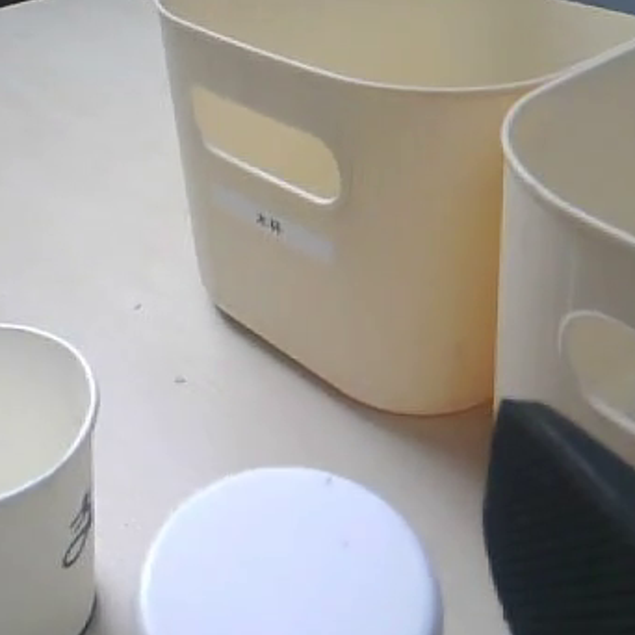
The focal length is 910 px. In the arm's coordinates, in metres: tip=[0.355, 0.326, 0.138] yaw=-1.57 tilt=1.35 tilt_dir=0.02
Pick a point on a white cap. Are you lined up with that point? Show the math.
White cap: pixel (292, 589)
Going straight down, the gripper lands at: (232, 521)
Offset right in the image: about 0.007 m
Offset up in the image: about -0.012 m
Image right, in the arm's axes = (cos(yaw), sin(yaw)) = (cos(-1.57), sin(-1.57)) = (0.001, -1.000)
Image up, in the arm's axes = (-sin(yaw), cos(yaw)) = (1.000, 0.001)
Move = offset right * image right + offset up * image up = 0.007 * (0.001, -1.000) + (-0.012) * (1.000, 0.001) = (-0.012, -0.007) m
Goal = tip + move = (0.355, 0.326) + (-0.012, -0.007) = (0.343, 0.319) m
Length of the move = sqrt((-0.012)^2 + (-0.007)^2) = 0.014 m
Lined up (within 0.02 m)? 0.014 < 0.02, so yes
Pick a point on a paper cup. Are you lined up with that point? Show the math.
Paper cup: pixel (15, 604)
Going straight down, the gripper lands at: (232, 521)
Offset right in the image: about -0.067 m
Offset up in the image: about 0.071 m (measured parallel to the ground, though from here the point appears below the landing spot)
Image right, in the arm's axes = (cos(yaw), sin(yaw)) = (cos(-1.57), sin(-1.57)) = (0.001, -1.000)
Image up, in the arm's axes = (-sin(yaw), cos(yaw)) = (1.000, 0.001)
Move = offset right * image right + offset up * image up = -0.067 * (0.001, -1.000) + 0.071 * (1.000, 0.001) = (0.071, 0.067) m
Goal = tip + move = (0.355, 0.326) + (0.071, 0.067) = (0.426, 0.393) m
Length of the move = sqrt(0.071^2 + 0.067^2) = 0.098 m
Lined up (within 0.02 m)? 0.098 >= 0.02, so no
